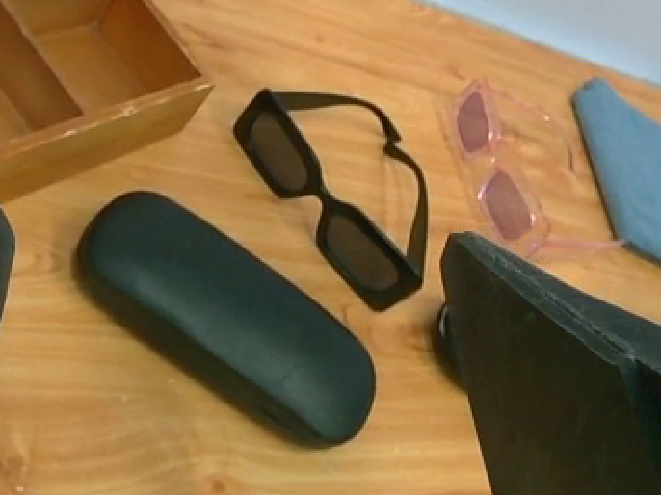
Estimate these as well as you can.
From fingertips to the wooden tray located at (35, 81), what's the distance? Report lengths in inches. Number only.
9.9

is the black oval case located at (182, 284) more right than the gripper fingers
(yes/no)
No.

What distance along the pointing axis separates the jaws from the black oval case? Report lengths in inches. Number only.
3.6

